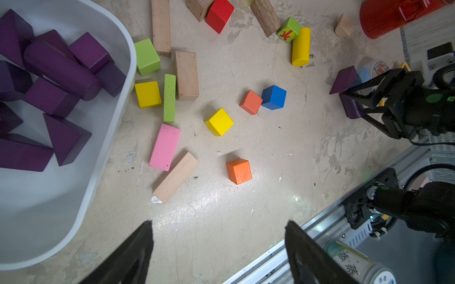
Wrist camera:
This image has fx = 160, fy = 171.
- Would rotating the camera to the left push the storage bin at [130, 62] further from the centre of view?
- no
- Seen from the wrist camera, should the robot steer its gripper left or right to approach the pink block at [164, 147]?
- left
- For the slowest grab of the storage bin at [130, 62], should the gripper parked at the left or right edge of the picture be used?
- right
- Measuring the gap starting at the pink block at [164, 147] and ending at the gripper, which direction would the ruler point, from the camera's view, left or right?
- right
